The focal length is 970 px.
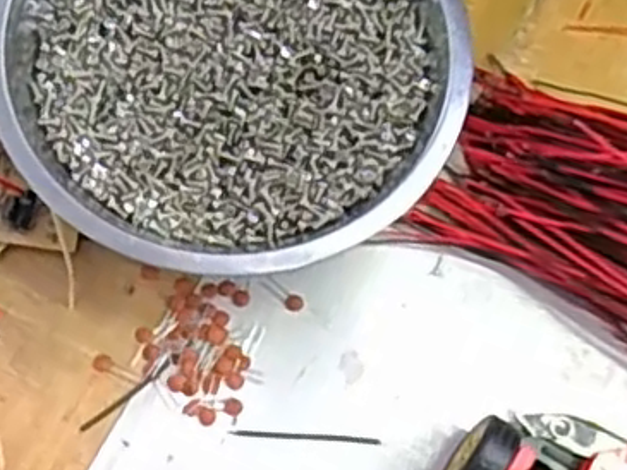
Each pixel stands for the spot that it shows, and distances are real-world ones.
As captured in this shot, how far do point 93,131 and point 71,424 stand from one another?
92 mm

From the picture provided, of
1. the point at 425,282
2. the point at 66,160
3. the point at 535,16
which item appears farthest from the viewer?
the point at 535,16

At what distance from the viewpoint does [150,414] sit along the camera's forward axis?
30.1 cm

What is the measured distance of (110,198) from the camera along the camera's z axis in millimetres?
294

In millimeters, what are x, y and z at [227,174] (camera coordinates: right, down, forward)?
(-27, -19, 306)

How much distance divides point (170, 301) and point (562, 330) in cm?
12.7

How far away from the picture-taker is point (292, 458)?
303 mm

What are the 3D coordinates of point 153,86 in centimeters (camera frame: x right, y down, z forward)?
(-5.1, -4.7, 30.5)

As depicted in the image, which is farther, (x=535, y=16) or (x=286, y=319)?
(x=535, y=16)

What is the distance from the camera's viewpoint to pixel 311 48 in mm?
314

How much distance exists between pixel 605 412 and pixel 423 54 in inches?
4.89

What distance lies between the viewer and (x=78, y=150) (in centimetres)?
29.3

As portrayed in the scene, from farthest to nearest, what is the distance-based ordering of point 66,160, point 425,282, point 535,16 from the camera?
point 535,16, point 425,282, point 66,160

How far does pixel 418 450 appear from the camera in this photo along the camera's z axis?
1.009 feet

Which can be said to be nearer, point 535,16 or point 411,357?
point 411,357

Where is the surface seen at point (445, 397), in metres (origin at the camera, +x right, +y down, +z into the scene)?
(0.041, 0.051, 0.315)

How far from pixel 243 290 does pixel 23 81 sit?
9.7cm

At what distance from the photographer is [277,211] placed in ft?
0.977

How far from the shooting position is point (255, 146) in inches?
12.18

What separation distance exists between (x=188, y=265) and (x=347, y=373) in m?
0.068

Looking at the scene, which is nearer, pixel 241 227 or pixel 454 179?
pixel 241 227

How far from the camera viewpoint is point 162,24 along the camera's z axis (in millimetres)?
309

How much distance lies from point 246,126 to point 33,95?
0.068 metres
